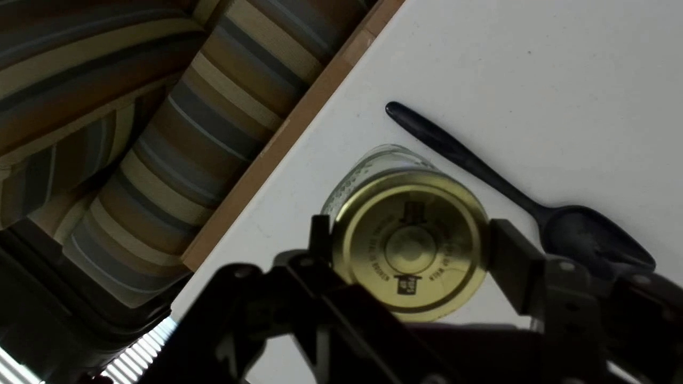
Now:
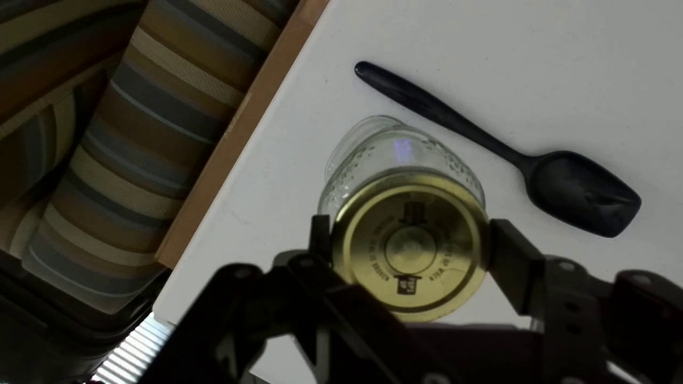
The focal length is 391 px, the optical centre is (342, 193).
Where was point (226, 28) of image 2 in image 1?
[276, 60]
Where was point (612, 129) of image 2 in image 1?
[629, 191]
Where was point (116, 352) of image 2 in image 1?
[127, 351]
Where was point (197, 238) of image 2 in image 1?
[222, 245]
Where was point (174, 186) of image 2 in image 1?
[208, 196]
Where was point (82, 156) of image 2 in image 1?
[133, 159]
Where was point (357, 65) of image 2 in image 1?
[388, 104]
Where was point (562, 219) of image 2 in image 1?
hidden
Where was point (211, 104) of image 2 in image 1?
[252, 126]
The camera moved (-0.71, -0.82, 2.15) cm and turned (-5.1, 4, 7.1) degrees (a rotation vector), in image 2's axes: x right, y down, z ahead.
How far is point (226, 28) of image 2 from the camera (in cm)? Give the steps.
In image 1: (276, 60)
Lens distortion: small
With the camera's turn undone = (276, 60) rotated by (5.1, -4, -7.1) degrees = (226, 29)
Parallax in y = 29 - 28 = 1 px, too small to triangulate
Estimated depth ~ 34.8 cm
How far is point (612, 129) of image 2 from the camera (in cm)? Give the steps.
In image 1: (629, 191)
Lens distortion: small
With the camera's turn undone = (629, 191) rotated by (5.1, -4, -7.1) degrees = (587, 125)
Parallax in x = 587 - 612 = -25 px
Pixels from centre = 587 - 342 = 245 px
Depth = (focal length * move right - pixels from centre * move ahead) / parallax = (391 * (-0.71) - 245 * 2.15) / (-25) = (-277.61 - 526.75) / (-25) = -804.36 / (-25) = 32.2 cm
